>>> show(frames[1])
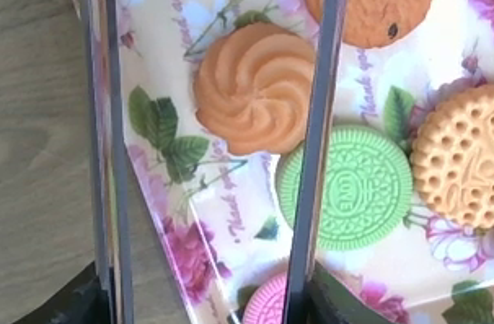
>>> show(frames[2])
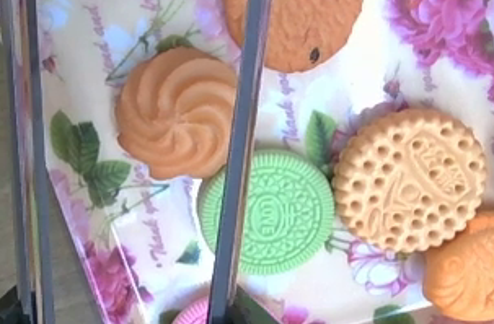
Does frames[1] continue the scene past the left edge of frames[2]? yes
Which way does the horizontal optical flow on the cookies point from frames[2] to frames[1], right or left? right
